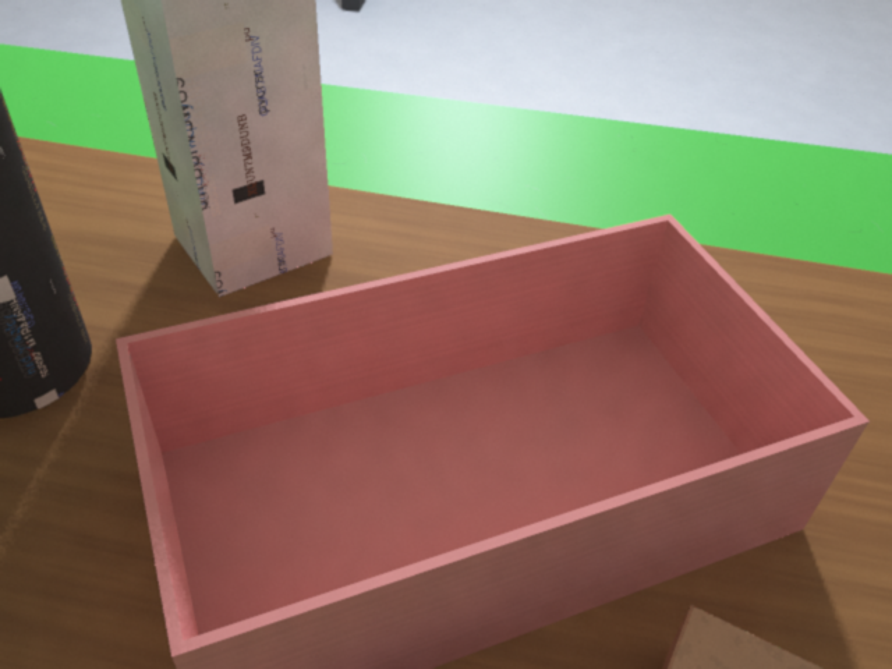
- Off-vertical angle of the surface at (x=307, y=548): 90 deg
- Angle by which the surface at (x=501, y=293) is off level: 90 deg
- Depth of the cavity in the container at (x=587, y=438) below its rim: 51 millimeters
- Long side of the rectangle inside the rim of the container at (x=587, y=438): 182 millimeters
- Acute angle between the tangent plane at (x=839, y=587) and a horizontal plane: 0 deg
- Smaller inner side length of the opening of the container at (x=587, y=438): 95 millimeters
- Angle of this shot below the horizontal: 44 deg
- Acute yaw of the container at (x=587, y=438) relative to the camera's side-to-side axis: 22 deg
